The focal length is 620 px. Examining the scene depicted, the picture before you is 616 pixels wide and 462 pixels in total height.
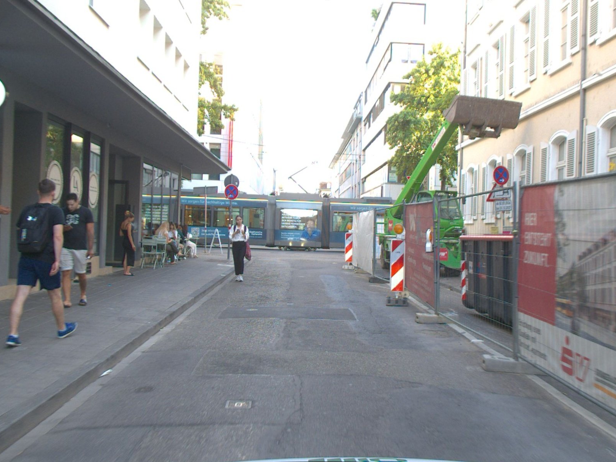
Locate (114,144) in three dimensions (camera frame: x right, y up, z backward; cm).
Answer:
(-488, 208, -1577)

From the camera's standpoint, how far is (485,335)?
913 cm

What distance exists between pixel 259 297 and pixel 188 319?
9.73 feet

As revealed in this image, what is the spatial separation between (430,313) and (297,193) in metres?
28.5

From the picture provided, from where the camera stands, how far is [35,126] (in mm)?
11319

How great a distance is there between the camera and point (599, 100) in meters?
14.4

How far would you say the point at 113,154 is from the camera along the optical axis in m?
17.8

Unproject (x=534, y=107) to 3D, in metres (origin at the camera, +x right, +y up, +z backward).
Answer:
(6.75, 3.51, -18.30)

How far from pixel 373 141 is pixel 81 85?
51774 millimetres

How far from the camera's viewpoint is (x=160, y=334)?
8.76 m

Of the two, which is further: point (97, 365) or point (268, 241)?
point (268, 241)

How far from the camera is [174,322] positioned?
986 centimetres

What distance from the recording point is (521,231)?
22.1 feet

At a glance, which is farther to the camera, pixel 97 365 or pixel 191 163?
pixel 191 163

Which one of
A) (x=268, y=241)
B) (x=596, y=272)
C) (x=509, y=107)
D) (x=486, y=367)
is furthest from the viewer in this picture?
(x=268, y=241)

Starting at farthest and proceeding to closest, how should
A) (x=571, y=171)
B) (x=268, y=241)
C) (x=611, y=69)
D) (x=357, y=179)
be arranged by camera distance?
(x=357, y=179) > (x=268, y=241) > (x=571, y=171) > (x=611, y=69)

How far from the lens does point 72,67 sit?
9.62m

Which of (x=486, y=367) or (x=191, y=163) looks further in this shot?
(x=191, y=163)

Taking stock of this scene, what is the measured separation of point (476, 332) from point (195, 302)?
551cm

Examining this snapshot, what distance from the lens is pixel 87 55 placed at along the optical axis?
30.4 feet

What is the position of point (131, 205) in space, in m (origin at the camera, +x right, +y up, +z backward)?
(-5.05, 0.71, -17.99)

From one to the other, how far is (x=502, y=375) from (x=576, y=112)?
11.1 meters

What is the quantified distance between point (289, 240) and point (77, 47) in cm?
3022
